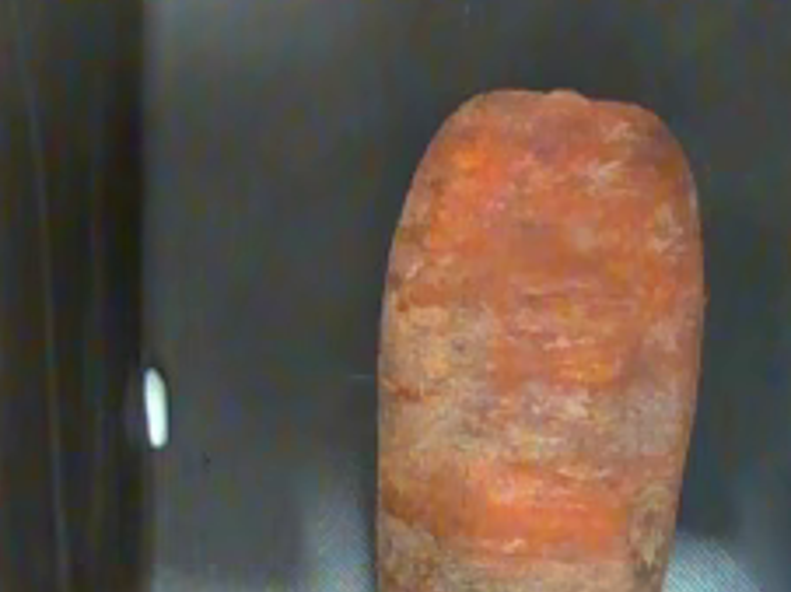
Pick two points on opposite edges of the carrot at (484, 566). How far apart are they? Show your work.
Physical size ≈ 2.4 cm
Edge pixels: (380, 559), (660, 578)
Size in the image = √((660 - 380)² + (578 - 559)²) = 281 px
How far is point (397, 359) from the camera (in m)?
0.093
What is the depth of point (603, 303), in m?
0.086
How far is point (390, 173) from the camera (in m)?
0.109
